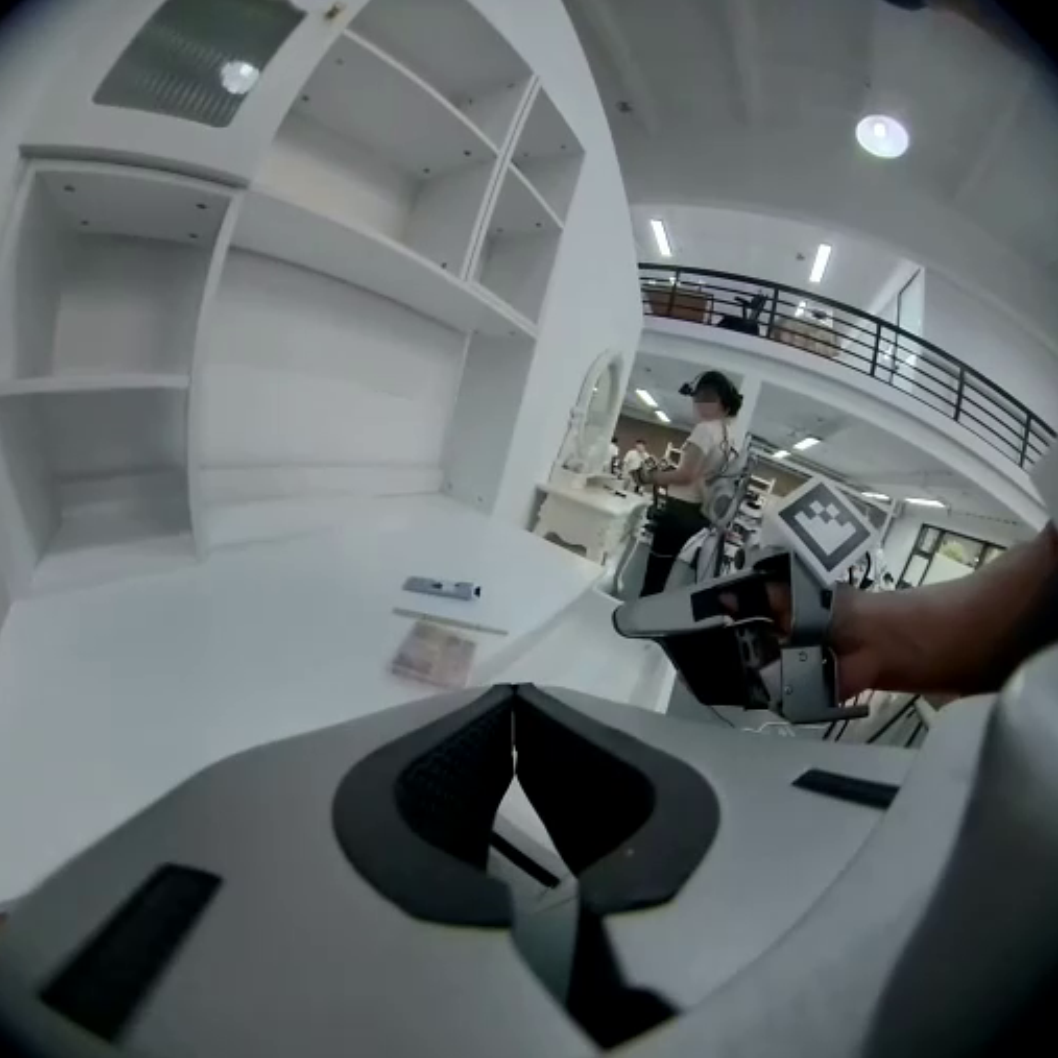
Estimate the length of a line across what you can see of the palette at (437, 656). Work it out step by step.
Actual span ≈ 8.8 cm
Opposite edges: (400, 643), (471, 669)
Span in pixels = √((471 − 400)² + (669 − 643)²) = 76 px
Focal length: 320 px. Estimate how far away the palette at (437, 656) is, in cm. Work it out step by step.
Distance from the camera = focal length × actual span ÷ span in pixels = 320 × 8.8 ÷ 76 = 37.1 cm
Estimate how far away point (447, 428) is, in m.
0.961
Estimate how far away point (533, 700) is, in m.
0.093
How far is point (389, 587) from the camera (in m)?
0.446
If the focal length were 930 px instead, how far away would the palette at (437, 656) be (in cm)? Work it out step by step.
Distance from the camera = focal length × actual span ÷ span in pixels = 930 × 8.8 ÷ 76 = 107.7 cm
